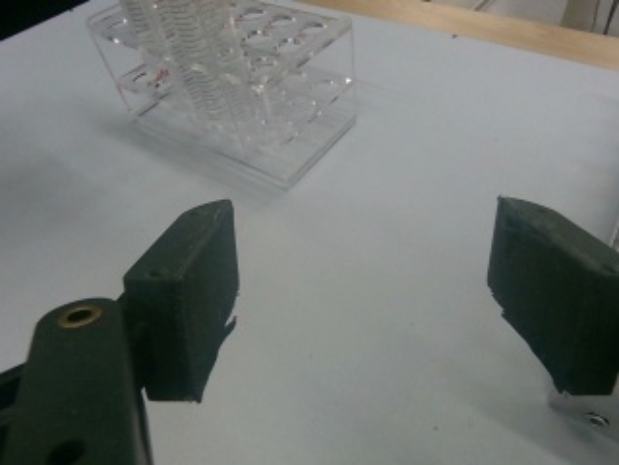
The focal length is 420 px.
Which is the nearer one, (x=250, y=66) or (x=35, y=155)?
(x=250, y=66)

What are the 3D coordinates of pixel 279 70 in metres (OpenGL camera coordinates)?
(-0.015, 0.083, -0.216)

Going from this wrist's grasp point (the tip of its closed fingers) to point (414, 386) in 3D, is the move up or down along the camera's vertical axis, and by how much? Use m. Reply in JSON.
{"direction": "down", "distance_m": 0.060}

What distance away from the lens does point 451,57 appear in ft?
1.122

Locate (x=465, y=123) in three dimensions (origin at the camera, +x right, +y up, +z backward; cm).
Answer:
(10.9, 7.6, -28.7)

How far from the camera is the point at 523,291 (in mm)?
88

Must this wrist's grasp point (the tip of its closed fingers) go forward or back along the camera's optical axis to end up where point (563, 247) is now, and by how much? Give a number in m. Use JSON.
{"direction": "back", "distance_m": 0.036}

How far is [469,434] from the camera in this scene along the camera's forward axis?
0.534 ft

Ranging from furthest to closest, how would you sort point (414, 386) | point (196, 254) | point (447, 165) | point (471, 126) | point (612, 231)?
point (471, 126), point (447, 165), point (612, 231), point (414, 386), point (196, 254)

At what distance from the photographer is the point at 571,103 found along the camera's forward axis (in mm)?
287

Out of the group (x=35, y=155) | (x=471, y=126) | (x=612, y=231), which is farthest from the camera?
(x=35, y=155)

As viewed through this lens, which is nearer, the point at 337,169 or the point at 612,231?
the point at 612,231

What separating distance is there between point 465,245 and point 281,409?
0.125m

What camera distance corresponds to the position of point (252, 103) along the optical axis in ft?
0.764

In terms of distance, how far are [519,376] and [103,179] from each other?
0.894 feet

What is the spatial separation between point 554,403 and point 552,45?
1.136 ft

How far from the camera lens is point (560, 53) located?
366mm

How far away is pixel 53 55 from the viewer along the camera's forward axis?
1.367 feet

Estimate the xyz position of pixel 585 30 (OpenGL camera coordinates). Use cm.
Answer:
(87.2, 64.0, -127.0)

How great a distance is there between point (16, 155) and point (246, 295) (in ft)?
0.732

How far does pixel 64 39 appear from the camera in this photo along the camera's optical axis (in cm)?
43.6

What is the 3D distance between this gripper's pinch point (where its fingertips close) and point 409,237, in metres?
0.124

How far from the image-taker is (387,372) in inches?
7.20

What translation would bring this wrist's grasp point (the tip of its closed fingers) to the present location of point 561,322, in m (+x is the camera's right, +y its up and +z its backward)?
(0.032, -0.010, 0.036)

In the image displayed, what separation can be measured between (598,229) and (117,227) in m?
0.274

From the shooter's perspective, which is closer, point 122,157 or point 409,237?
point 409,237

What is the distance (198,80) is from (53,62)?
0.247 m
